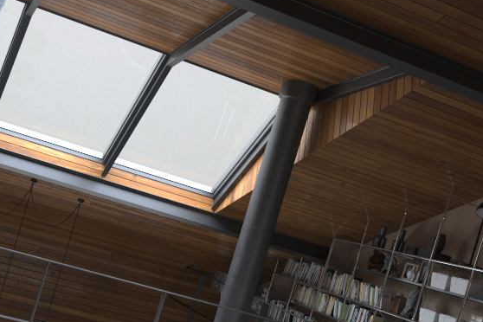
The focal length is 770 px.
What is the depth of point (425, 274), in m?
7.025
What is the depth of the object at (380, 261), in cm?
780.6
